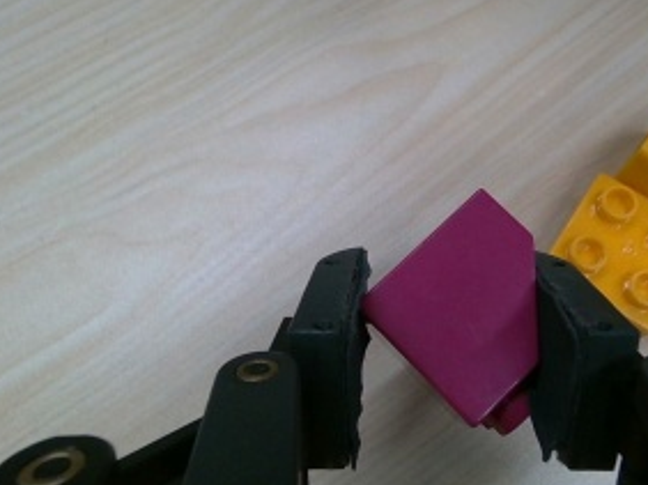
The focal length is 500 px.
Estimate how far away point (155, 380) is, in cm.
13.8
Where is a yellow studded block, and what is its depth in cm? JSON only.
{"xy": [633, 247], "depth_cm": 12.5}
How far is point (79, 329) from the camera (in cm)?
14.3
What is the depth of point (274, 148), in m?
0.16
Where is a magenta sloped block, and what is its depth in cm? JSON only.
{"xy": [449, 306], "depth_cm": 9.5}
